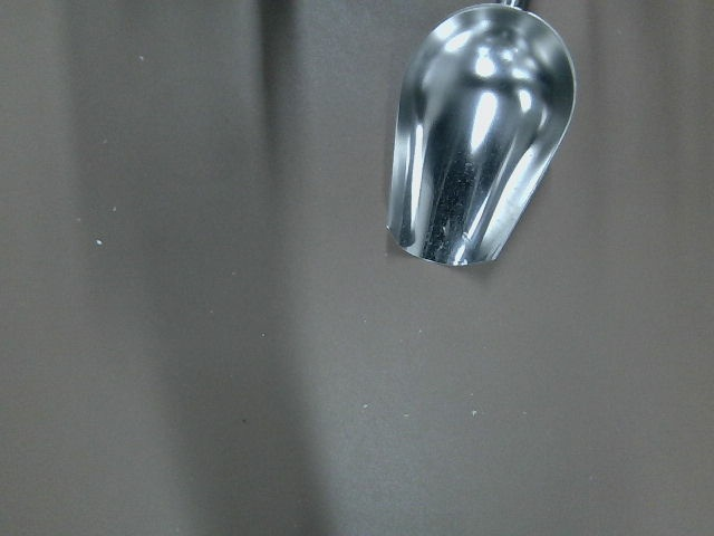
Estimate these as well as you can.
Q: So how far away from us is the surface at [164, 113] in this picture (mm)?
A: 323 mm
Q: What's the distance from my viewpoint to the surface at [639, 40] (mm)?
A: 320 mm
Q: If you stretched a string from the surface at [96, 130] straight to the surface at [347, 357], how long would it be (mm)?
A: 214 mm
